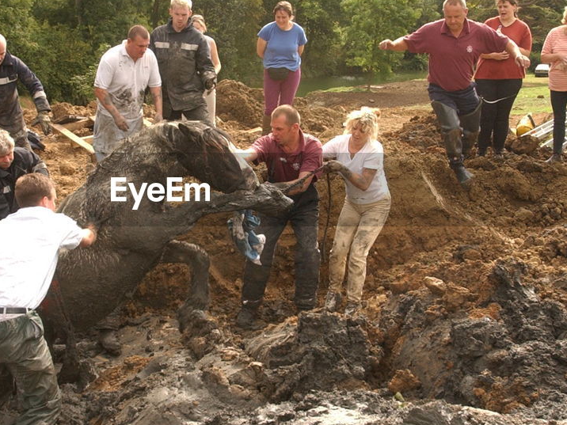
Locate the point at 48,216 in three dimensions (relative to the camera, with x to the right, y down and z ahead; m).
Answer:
(-1.51, 0.03, 4.51)

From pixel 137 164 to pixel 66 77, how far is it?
17.7 m

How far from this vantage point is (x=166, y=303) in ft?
22.4

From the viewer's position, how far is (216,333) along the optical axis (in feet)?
17.5

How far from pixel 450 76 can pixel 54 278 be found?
4.43 m

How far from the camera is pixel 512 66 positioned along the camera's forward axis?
26.0ft

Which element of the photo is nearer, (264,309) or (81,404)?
(81,404)

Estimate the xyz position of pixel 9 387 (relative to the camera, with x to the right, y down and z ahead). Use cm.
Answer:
(-189, 120, 486)

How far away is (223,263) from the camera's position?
7305mm

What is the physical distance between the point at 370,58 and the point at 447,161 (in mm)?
17967

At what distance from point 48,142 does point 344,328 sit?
730 centimetres

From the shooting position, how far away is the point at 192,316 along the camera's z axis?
18.8 feet

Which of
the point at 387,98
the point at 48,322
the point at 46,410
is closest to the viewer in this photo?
the point at 46,410

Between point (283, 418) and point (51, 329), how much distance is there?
225 cm

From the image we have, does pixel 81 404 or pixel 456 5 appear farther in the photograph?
pixel 456 5

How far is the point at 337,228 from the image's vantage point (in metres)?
6.39

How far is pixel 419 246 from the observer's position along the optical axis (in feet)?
24.4

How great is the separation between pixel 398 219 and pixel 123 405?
392 cm

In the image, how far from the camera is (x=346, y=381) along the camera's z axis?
452cm

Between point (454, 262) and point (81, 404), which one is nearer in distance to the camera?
point (81, 404)

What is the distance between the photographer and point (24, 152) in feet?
19.3

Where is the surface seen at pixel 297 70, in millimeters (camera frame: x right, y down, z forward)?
(170, -1800, 9014)

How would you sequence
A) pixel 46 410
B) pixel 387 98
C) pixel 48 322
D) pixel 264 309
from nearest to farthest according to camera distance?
pixel 46 410
pixel 48 322
pixel 264 309
pixel 387 98
